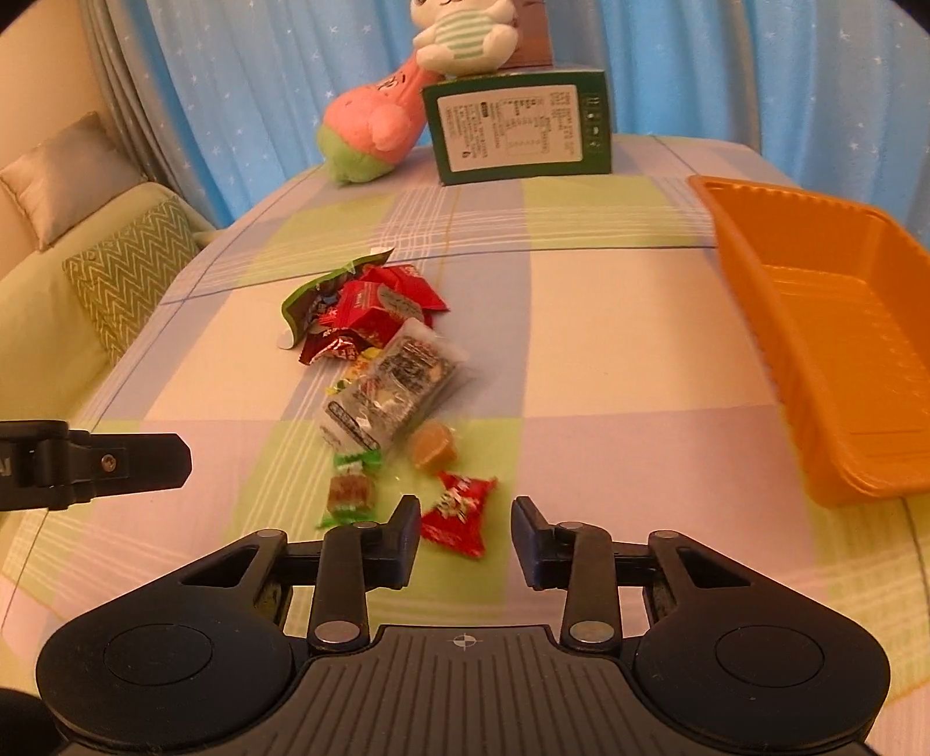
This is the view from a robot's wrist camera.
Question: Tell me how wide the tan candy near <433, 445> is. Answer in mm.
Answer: About 26 millimetres.

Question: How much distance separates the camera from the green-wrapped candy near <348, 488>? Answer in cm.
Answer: It's 19.8 centimetres away.

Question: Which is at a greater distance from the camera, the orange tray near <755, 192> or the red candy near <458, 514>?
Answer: That would be the orange tray.

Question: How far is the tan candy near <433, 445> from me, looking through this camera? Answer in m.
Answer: I'd estimate 0.209 metres.

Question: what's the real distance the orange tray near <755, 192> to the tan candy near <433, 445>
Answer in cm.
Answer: Best guess: 30.5 centimetres.

